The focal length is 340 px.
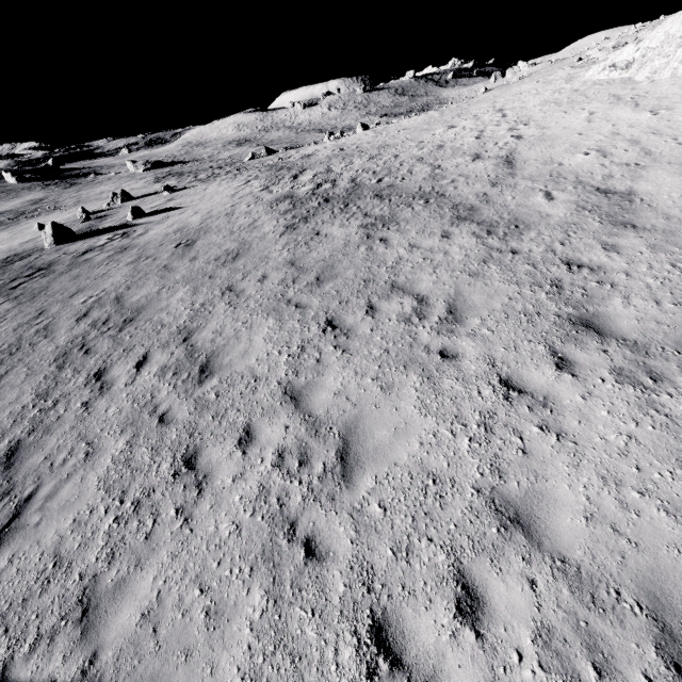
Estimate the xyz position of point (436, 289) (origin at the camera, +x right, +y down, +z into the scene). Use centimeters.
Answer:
(238, -129, 851)

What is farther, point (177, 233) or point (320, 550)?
point (177, 233)

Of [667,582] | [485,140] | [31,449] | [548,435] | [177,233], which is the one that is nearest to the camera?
[667,582]

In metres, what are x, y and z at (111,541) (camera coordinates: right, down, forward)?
(-3.54, 3.09, 5.25)

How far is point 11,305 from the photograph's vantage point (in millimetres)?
12320

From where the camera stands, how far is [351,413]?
6.17m

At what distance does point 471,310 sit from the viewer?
759 cm

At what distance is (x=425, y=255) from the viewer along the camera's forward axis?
32.4ft

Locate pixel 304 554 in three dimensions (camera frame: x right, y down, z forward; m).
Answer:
(-0.50, 2.91, 4.64)

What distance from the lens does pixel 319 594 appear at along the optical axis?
4285mm

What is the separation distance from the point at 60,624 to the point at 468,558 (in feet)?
17.8

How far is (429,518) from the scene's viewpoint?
15.3 feet

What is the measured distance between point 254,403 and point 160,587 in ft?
10.2

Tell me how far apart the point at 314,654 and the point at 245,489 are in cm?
235

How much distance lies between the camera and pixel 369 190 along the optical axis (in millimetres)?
15930

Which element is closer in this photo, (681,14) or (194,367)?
(194,367)

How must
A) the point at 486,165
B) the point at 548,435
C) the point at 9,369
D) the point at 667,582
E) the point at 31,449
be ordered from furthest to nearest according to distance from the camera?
the point at 486,165
the point at 9,369
the point at 31,449
the point at 548,435
the point at 667,582

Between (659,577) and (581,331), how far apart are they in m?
4.03

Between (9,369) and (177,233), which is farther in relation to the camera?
(177,233)

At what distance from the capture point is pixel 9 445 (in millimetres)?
7094

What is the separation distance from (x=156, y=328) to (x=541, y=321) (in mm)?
9597

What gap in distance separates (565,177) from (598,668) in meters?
13.2

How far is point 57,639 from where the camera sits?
4.42 meters
